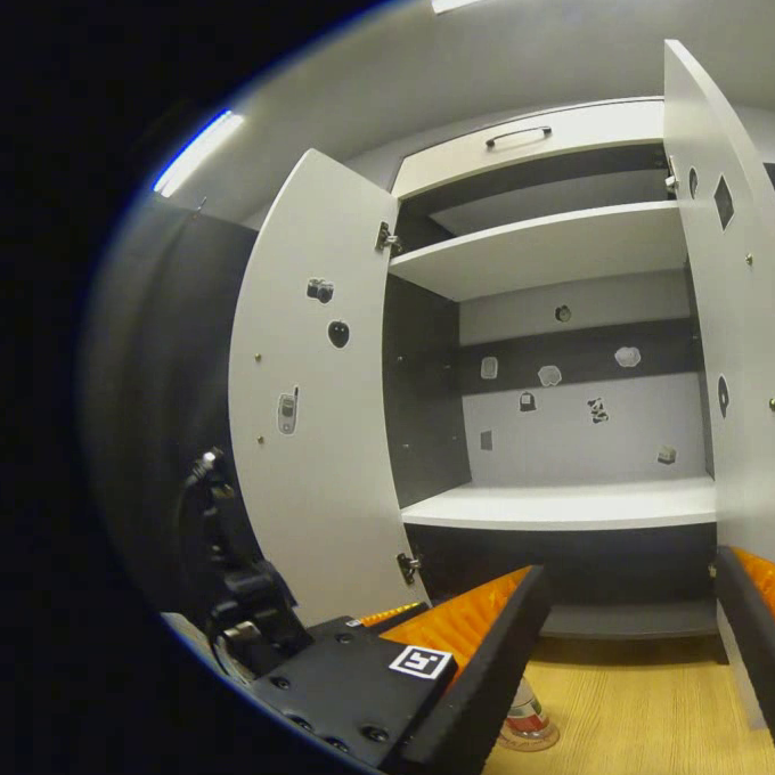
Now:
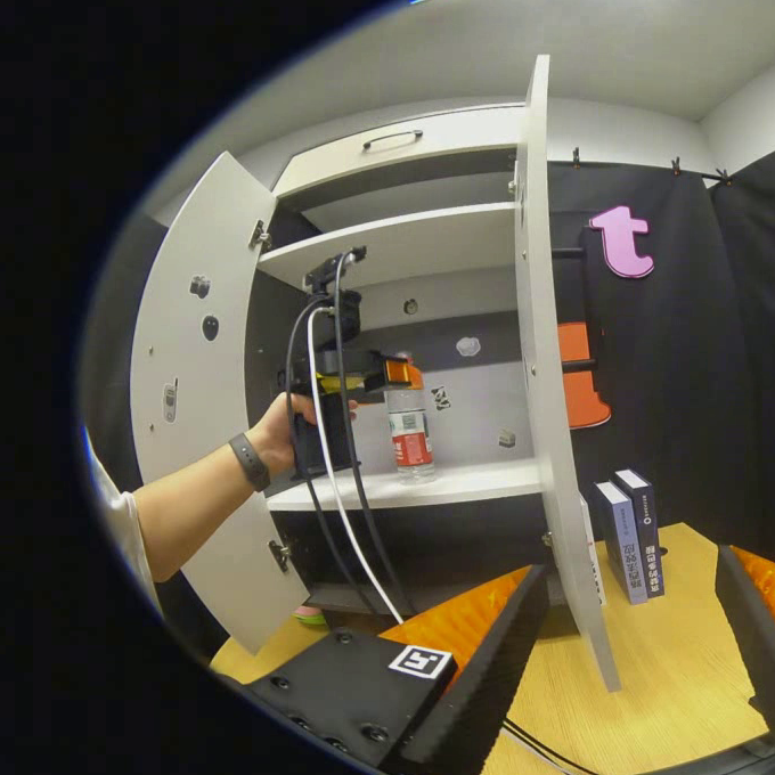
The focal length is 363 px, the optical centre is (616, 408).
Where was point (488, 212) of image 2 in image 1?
[645, 212]
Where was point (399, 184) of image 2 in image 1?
[537, 184]
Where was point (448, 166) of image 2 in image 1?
[586, 165]
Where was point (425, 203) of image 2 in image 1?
[568, 205]
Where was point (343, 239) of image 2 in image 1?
[484, 242]
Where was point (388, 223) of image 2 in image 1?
[532, 225]
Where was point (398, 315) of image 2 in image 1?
[549, 322]
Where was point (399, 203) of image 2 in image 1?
[539, 205]
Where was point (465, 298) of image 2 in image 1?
[621, 304]
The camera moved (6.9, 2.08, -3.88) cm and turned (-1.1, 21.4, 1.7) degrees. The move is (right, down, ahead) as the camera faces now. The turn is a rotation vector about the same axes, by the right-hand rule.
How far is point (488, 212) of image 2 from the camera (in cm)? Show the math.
Match in image 1: (645, 212)
Lens distortion: too large to triangulate
Depth ≈ 43.0 cm
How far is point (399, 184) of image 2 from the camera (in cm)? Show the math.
Match in image 1: (537, 184)
Lens distortion: too large to triangulate
Depth ≈ 45.2 cm
